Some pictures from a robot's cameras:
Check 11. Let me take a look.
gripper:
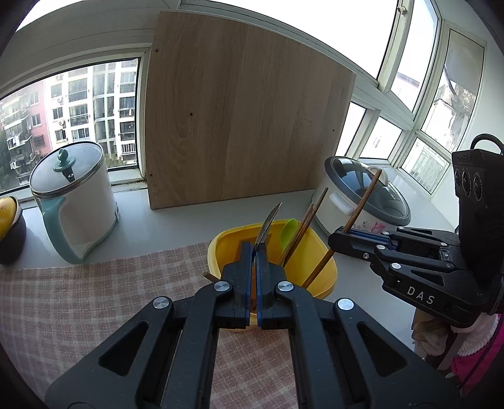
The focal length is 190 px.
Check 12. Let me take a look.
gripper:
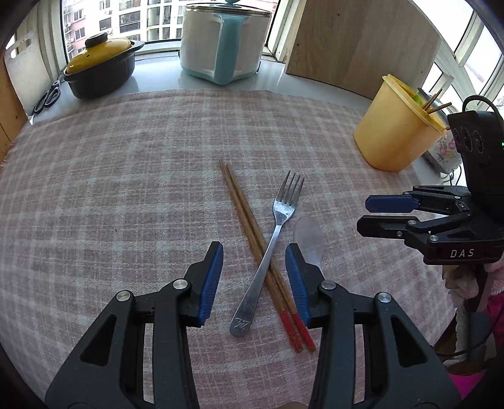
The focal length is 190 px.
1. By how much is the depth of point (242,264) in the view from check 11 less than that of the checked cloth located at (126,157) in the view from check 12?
10.2 cm
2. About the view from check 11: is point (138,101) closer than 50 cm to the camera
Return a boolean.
True
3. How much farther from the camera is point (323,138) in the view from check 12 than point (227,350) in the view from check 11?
7.1 cm
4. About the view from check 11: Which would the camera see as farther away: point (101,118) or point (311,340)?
Point (101,118)
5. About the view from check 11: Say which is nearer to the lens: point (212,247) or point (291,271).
Point (212,247)
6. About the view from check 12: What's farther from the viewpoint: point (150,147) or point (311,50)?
Point (311,50)
